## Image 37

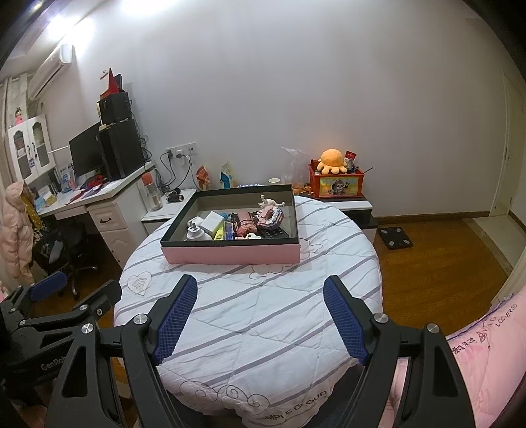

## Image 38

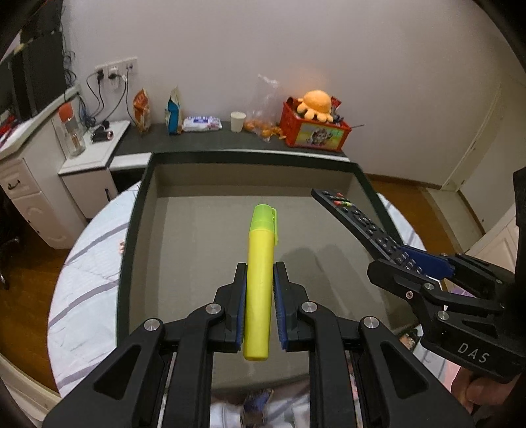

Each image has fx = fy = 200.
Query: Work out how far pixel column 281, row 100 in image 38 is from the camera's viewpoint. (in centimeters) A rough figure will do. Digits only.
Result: 96
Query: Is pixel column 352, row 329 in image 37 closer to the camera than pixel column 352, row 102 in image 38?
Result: yes
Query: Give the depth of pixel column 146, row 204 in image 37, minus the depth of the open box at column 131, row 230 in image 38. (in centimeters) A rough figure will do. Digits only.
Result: 110
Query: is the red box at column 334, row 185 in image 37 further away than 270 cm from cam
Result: no
